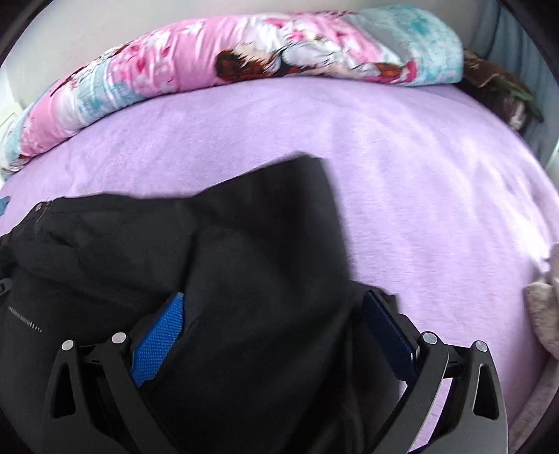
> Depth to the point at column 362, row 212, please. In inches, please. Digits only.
6.5
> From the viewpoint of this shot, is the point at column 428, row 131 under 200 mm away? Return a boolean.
False
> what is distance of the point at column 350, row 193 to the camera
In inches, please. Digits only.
7.0
